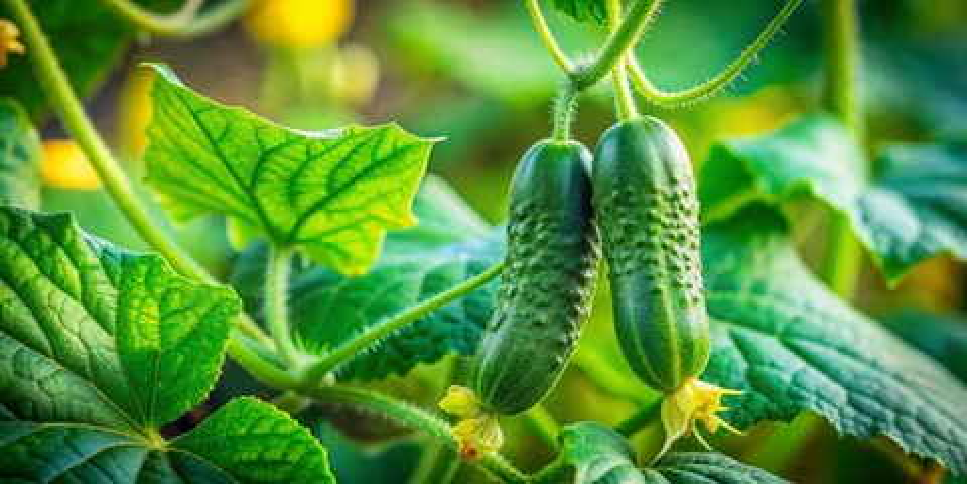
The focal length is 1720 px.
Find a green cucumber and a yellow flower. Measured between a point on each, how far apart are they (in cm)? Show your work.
Green cucumber: pixel (653, 251), depth ≈ 58.0 cm
Yellow flower: pixel (694, 412), depth ≈ 58.3 cm
Difference across the image ≈ 5.6 cm
Depth difference = 58.3 - 58.0 = 0.3 cm
Total distance = √(difference across the image² + depth difference²) = √(5.6² + 0.3²) = 5.6 cm
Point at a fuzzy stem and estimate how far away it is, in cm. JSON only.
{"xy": [397, 323], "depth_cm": 64.4}
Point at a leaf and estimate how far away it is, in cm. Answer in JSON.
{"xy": [283, 176], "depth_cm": 65.7}
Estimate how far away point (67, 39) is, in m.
0.80
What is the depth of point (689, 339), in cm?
57.4
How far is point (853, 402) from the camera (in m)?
0.67
